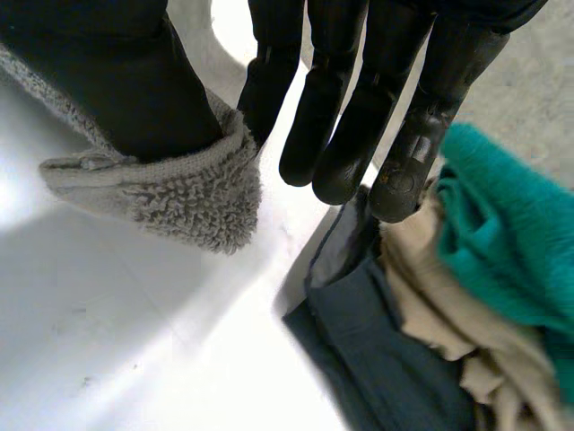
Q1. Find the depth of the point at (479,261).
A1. 7.8 inches.

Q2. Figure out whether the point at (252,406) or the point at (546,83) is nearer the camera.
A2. The point at (252,406).

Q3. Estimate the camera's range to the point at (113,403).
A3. 6.7 inches.

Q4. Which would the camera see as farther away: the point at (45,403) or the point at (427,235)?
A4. The point at (427,235).

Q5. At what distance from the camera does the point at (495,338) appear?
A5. 9.0 inches.

